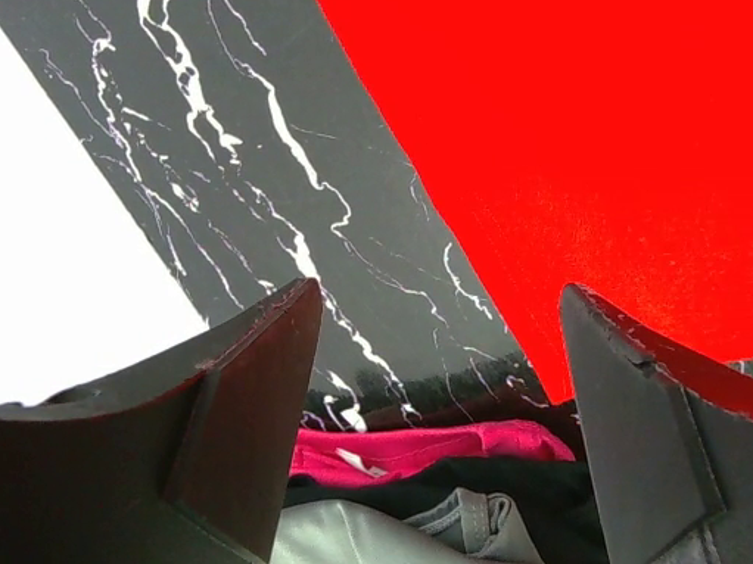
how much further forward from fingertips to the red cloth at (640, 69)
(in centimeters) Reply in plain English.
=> About 7.4 centimetres along the axis.
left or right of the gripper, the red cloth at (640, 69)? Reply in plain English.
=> Going by the photo, right.
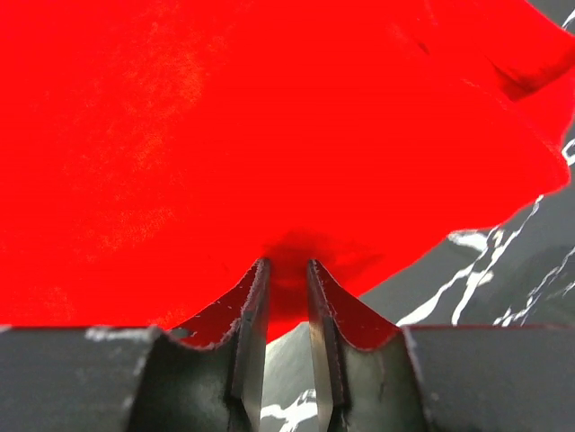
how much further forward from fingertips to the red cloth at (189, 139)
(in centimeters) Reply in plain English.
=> About 2.6 centimetres along the axis.
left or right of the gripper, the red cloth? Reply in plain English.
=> Going by the photo, left.
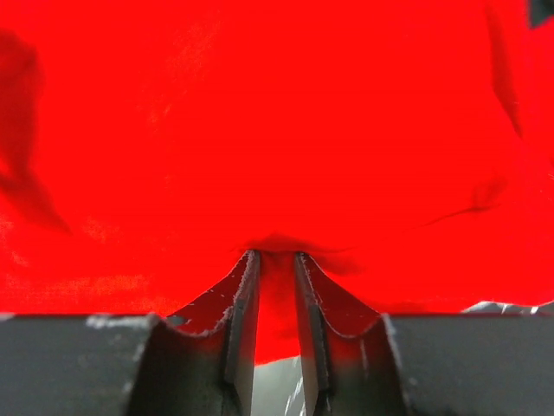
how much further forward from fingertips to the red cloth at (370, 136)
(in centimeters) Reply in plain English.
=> About 3.0 centimetres along the axis.
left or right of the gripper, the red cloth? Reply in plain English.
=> Going by the photo, right.
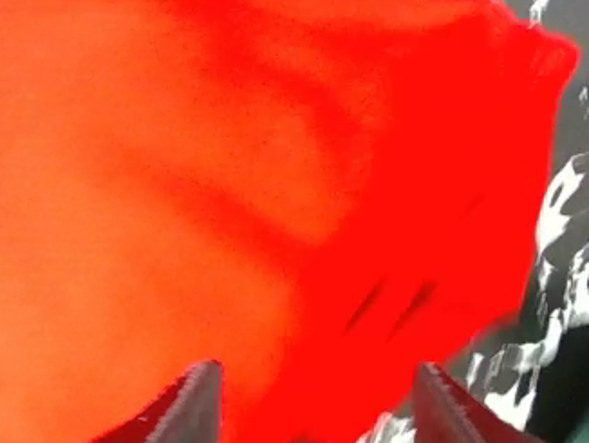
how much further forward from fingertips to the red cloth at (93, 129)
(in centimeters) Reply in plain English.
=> About 7.1 centimetres along the axis.
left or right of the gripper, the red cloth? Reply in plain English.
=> Going by the photo, left.
